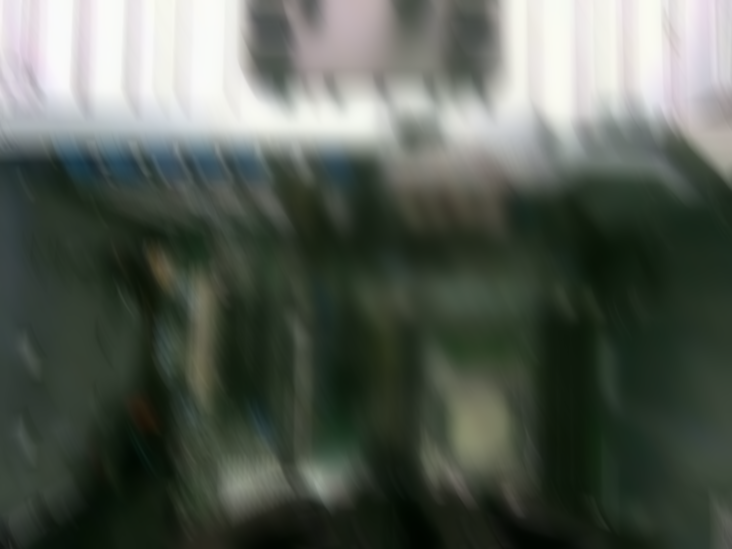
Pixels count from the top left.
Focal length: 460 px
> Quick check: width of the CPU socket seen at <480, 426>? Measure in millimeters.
About 74 millimeters
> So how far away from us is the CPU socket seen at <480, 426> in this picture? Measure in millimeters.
About 321 millimeters
